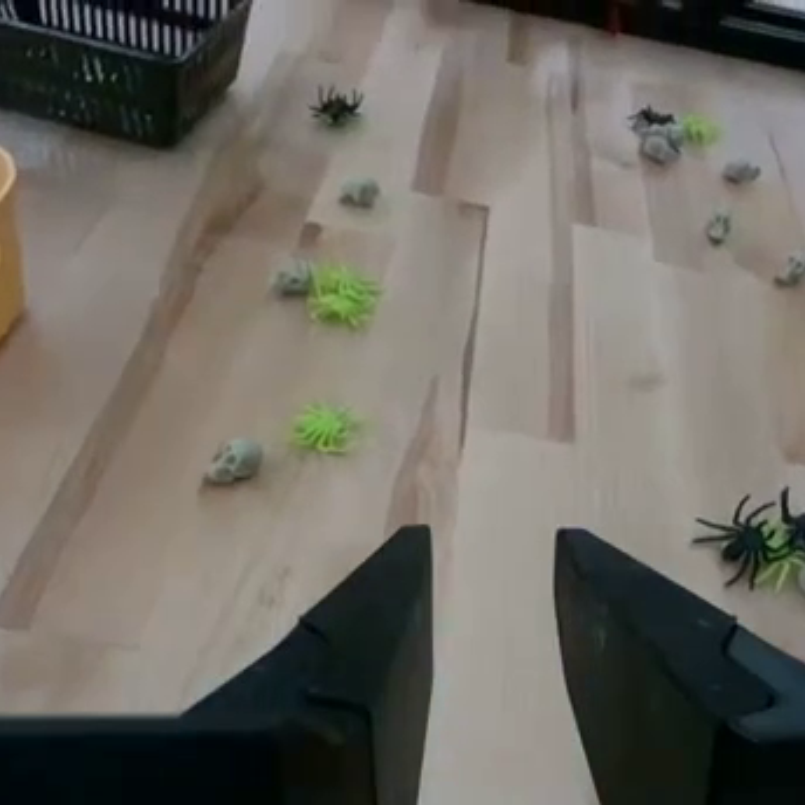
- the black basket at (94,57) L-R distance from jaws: 164 millimetres to the left
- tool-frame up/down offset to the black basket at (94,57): 98 millimetres up
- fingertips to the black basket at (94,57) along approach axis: 285 millimetres
